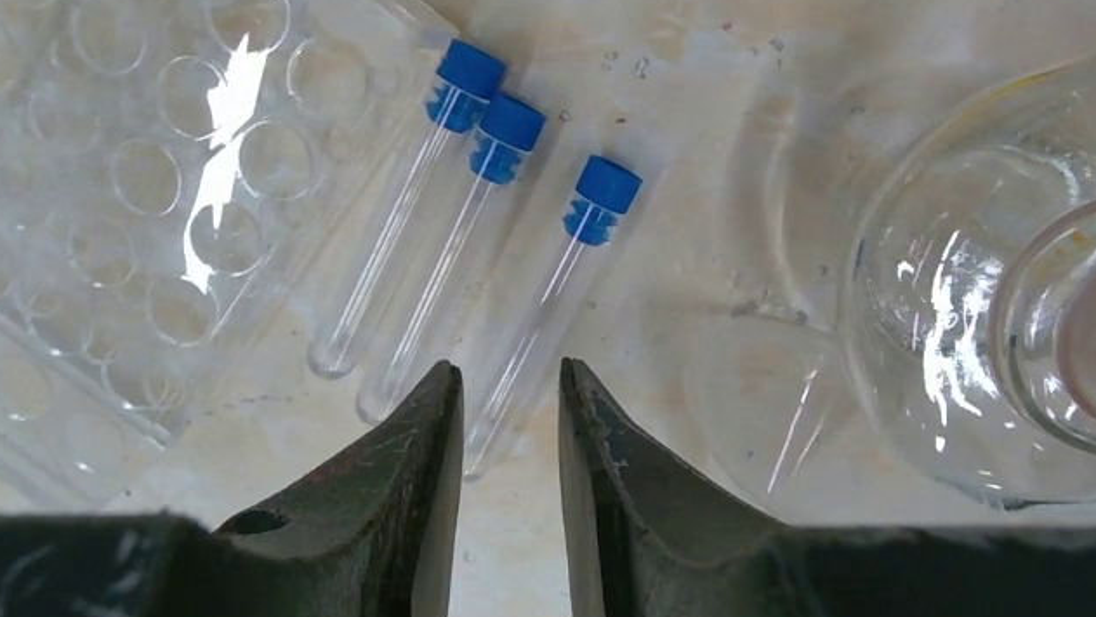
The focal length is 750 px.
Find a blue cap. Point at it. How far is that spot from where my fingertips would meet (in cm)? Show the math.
Where the fingertips would meet: at (512, 376), depth ~ 14.9 cm
Blue cap: at (473, 68), depth ~ 15.5 cm
Forward = object depth - fingertip depth = 15.5 - 14.9 = 0.6 cm
Right of the fingertips ~ -0.8 cm
Down from the fingertips ~ -6.3 cm
Distance = sqrt(forward**2 + right**2 + down**2) = sqrt(0.6**2 + (-0.8)**2 + (-6.3)**2) = 6.4 cm
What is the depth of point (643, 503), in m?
0.08
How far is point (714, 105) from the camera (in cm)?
16.2
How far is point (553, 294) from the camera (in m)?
0.18
